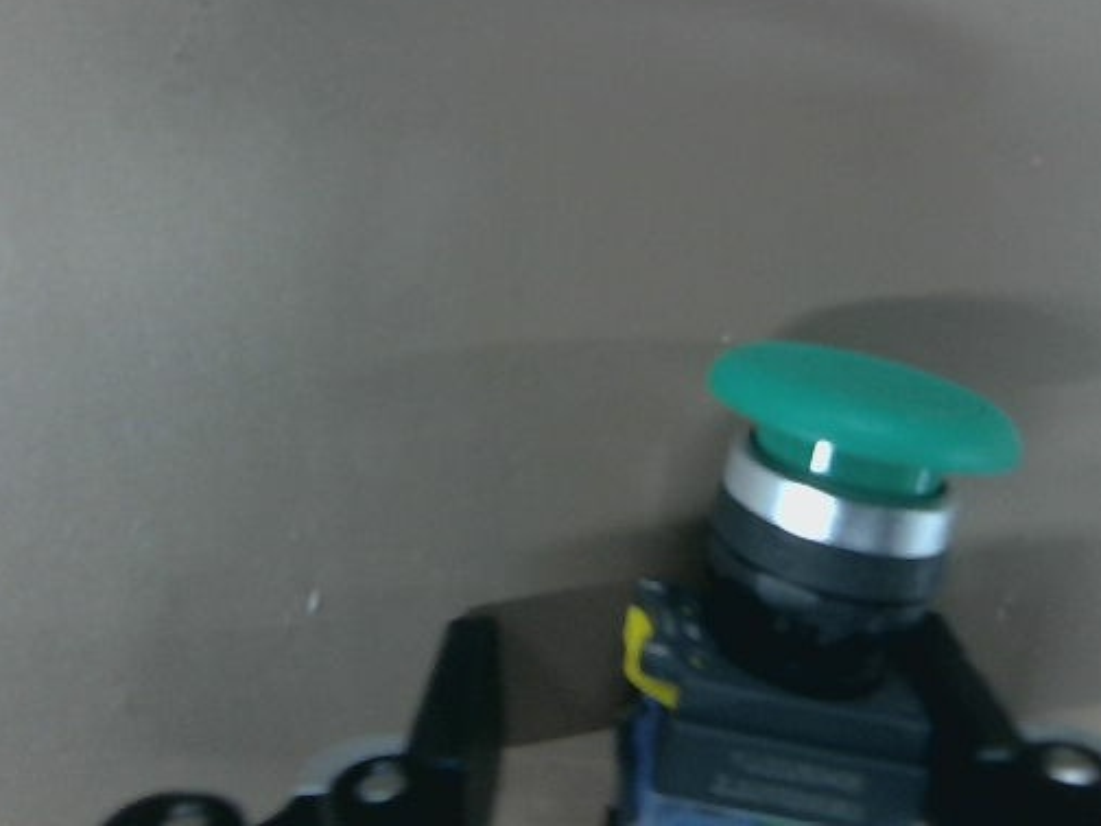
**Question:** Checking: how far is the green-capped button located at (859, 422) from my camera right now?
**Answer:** 0.120 m

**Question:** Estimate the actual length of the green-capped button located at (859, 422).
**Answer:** 0.038 m

